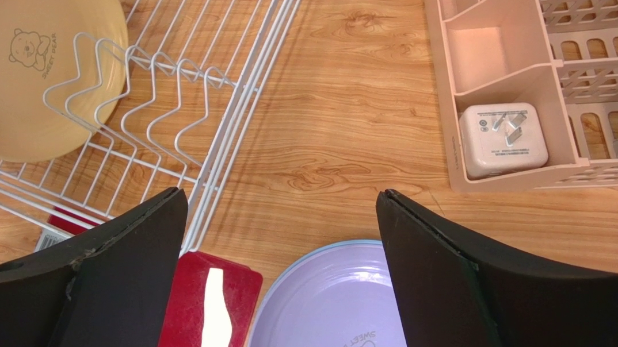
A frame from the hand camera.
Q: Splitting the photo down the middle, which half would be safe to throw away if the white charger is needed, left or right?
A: left
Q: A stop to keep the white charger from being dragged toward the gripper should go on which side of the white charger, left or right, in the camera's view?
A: left
